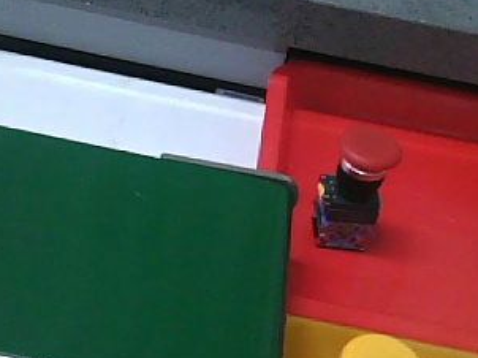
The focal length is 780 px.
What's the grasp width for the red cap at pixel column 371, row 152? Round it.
About 3 centimetres.

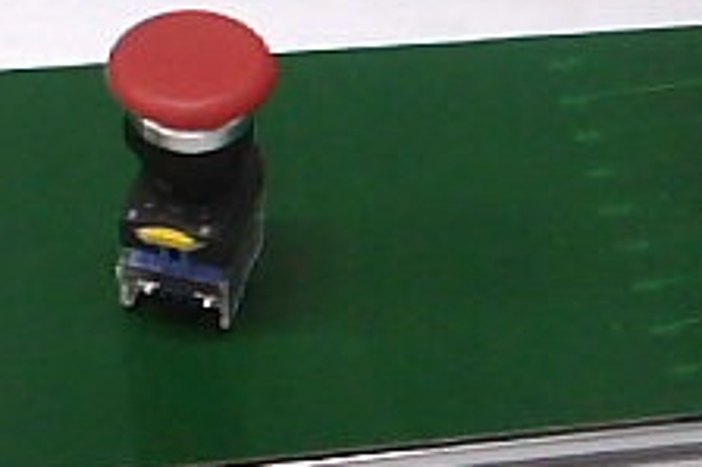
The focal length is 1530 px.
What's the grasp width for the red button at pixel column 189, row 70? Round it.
About 4 centimetres.

